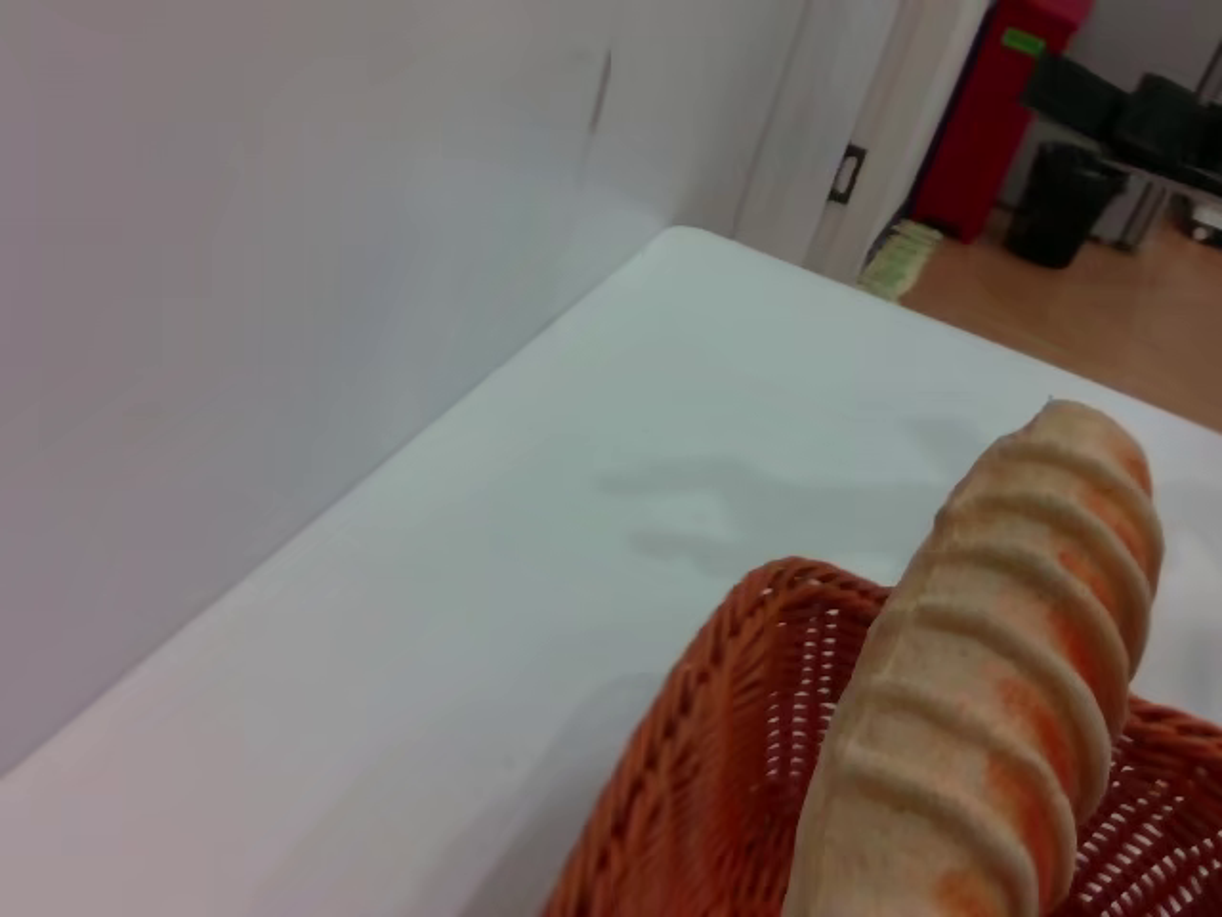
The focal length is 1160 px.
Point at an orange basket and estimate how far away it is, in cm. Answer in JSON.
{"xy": [694, 822], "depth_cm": 35.4}
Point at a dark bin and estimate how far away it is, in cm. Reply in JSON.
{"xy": [1072, 186], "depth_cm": 257.7}
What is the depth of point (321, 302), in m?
0.432
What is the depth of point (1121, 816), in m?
0.376
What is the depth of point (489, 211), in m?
0.529
